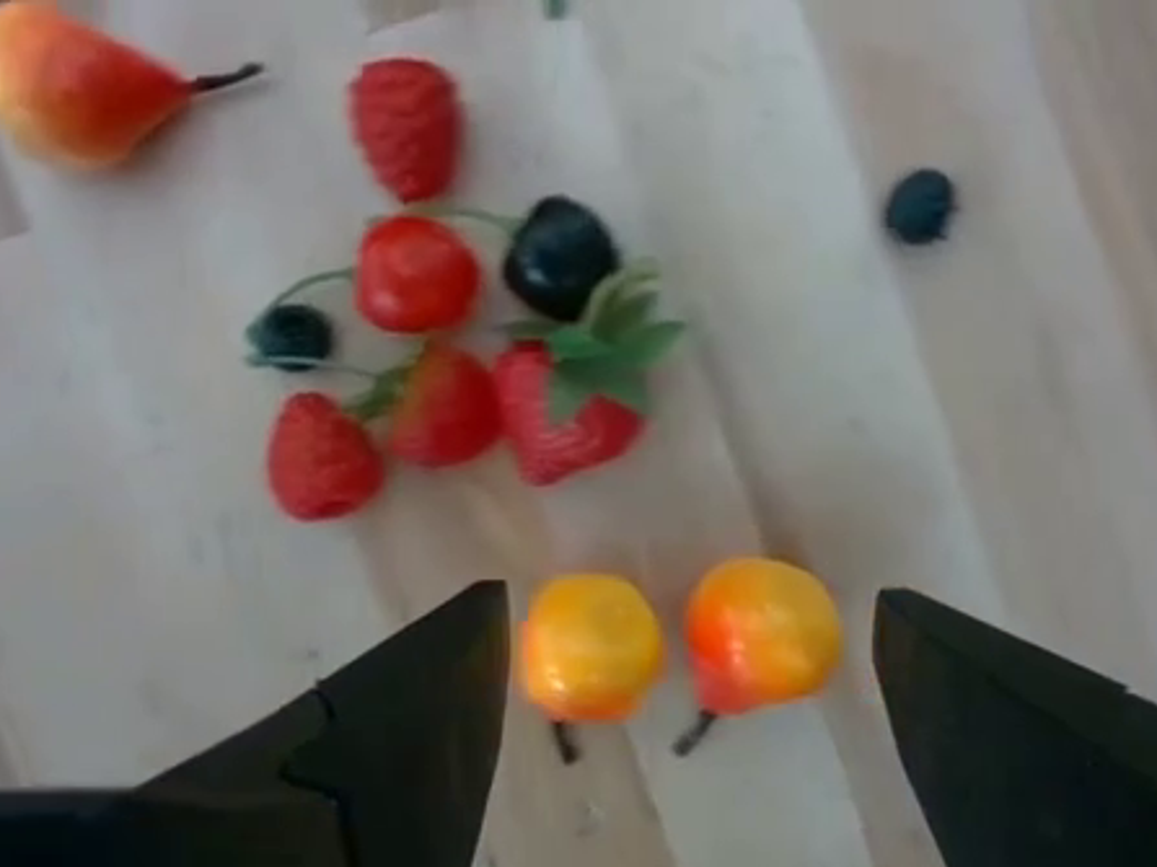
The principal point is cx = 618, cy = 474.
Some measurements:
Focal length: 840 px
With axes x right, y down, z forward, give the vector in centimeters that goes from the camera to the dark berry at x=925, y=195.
[6.3, -5.8, 17.2]
